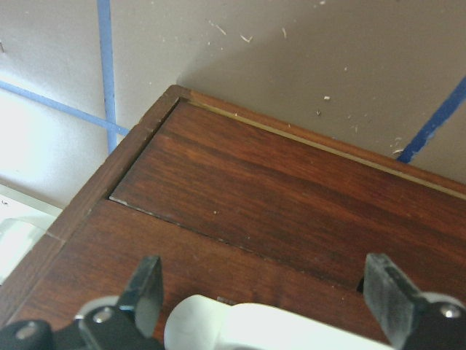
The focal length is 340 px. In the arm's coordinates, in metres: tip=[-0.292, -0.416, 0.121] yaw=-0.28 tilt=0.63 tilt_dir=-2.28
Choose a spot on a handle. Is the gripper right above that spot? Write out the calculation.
Handle: at (240, 324)
Going straight down, the gripper lands at: (306, 110)
Gap right in the image ~ -0.003 m
Gap up in the image ~ -0.019 m
Image right, in the arm's axes = (cos(yaw), sin(yaw)) = (cos(-0.28), sin(-0.28)) = (0.961, -0.276)
Image up, in the arm's axes = (-sin(yaw), cos(yaw)) = (0.276, 0.961)
Move = gap right * image right + gap up * image up = -0.003 * (0.961, -0.276) + (-0.019) * (0.276, 0.961) = (-0.008, -0.017) m
Target = tip + move = (-0.292, -0.416) + (-0.008, -0.017) = (-0.300, -0.433) m
Length of the move = sqrt((-0.008)**2 + (-0.017)**2) = 0.019 m
Lined up (within 0.02 m)? 0.019 < 0.02, so yes
